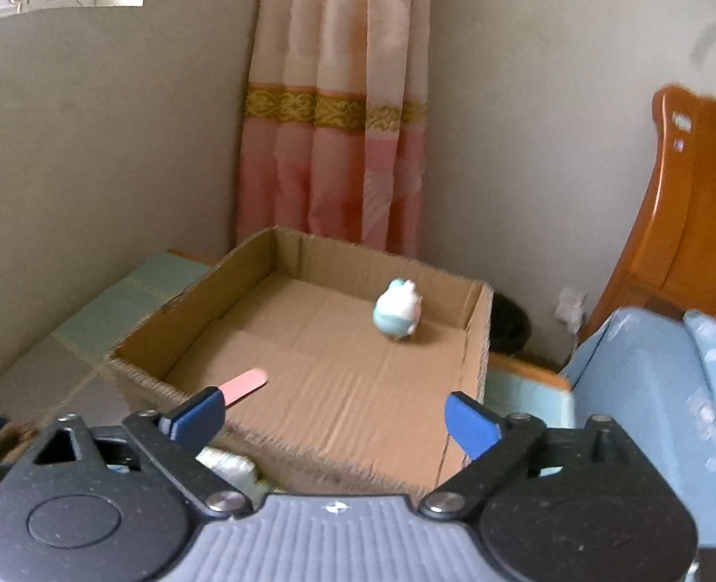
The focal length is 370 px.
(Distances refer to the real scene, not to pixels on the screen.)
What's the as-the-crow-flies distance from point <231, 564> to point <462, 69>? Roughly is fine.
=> 40 inches
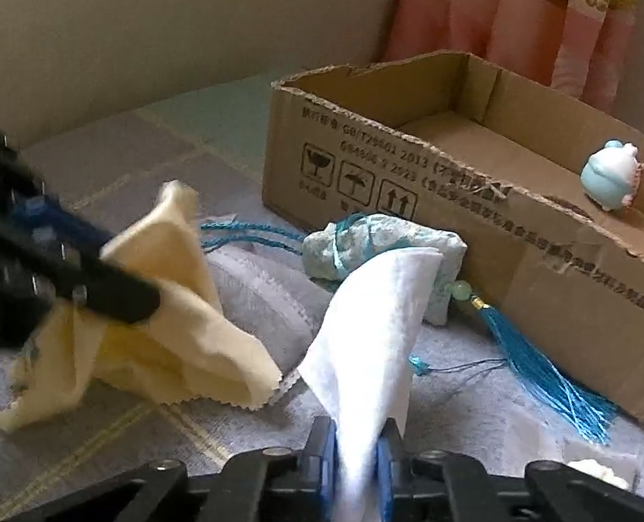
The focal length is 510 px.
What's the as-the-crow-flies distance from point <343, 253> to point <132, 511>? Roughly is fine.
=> 7 inches
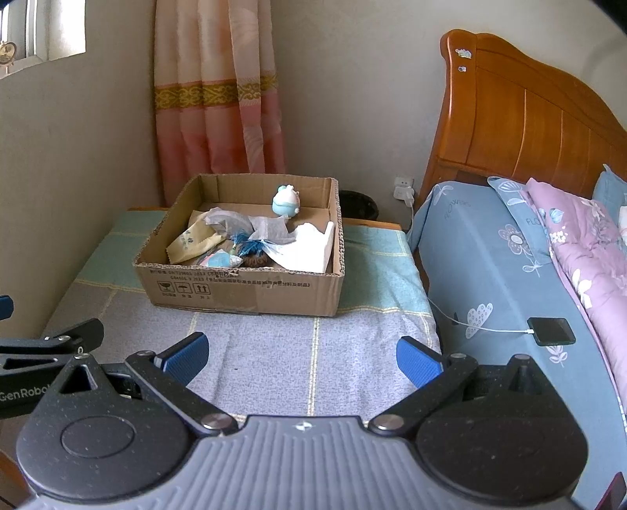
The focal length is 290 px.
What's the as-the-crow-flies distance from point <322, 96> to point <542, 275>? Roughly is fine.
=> 38 inches
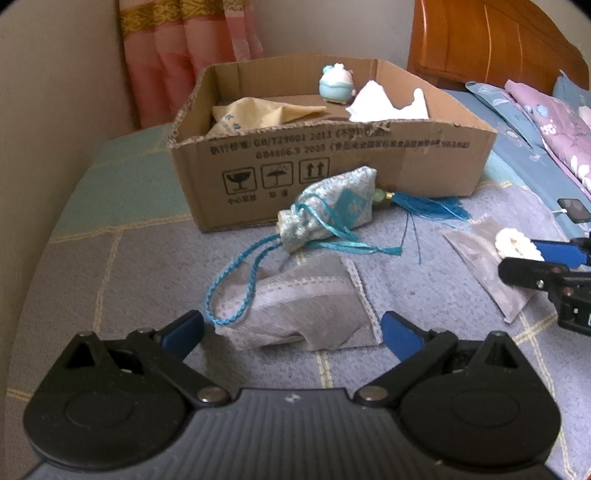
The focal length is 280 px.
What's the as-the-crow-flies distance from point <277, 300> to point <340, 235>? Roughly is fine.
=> 3 inches
